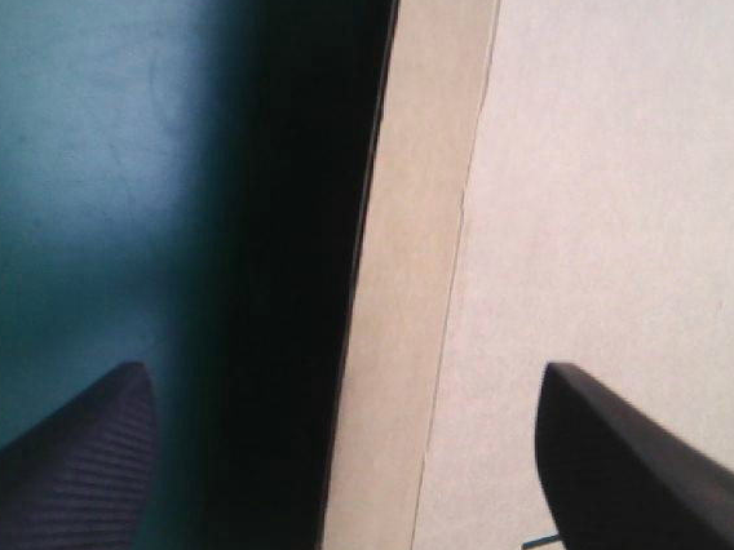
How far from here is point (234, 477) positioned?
0.207 m

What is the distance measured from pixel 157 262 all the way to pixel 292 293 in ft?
0.145

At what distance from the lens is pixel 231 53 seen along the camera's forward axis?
18.5 centimetres

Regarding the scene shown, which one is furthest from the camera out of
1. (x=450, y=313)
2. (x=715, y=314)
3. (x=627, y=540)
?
(x=715, y=314)

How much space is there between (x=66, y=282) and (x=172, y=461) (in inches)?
2.49

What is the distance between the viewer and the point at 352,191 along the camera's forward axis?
0.691 ft

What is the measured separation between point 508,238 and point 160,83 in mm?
144

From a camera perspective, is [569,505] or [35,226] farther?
[35,226]

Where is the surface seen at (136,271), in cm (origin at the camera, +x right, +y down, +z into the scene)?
(-6.6, -0.1, 18.1)

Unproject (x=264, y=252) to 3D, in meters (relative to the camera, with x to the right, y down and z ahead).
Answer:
(-0.032, -0.007, 0.199)

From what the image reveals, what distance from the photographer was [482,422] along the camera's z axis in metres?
0.264

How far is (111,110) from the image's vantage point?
0.170 meters

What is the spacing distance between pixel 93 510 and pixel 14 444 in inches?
0.60

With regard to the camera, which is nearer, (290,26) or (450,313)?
(290,26)

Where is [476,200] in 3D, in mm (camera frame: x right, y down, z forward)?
(41, -28, 243)

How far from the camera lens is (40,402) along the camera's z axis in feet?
0.571

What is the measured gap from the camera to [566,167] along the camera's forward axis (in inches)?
10.45

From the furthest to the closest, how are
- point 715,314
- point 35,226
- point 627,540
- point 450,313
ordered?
point 715,314
point 450,313
point 35,226
point 627,540

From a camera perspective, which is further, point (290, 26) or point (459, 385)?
point (459, 385)

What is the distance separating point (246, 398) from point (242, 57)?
0.105 m

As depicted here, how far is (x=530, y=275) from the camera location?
0.868ft

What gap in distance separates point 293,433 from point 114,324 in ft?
0.229

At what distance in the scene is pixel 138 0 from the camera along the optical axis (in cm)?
16.9
